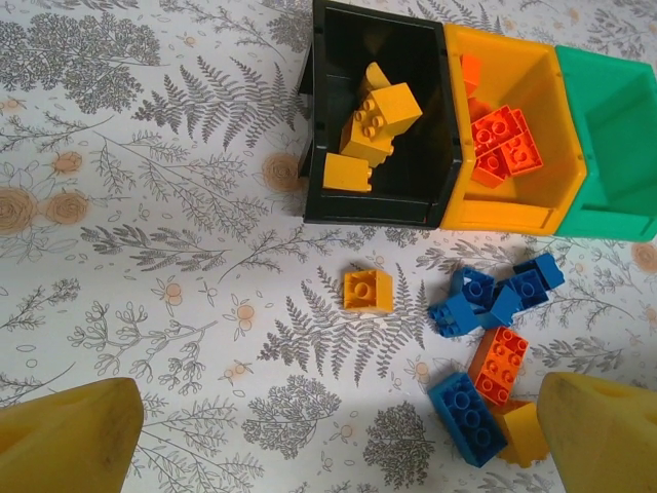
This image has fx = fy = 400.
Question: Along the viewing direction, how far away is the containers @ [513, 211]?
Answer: 358 millimeters.

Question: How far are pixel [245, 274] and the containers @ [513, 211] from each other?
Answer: 242 millimeters.

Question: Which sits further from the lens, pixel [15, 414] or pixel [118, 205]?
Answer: Pixel [118, 205].

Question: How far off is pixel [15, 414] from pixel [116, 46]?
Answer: 381 millimeters.

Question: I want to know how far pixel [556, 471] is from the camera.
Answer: 341 millimeters.

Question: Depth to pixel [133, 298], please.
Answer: 301 millimeters.

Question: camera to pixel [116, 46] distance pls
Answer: 359 millimeters.

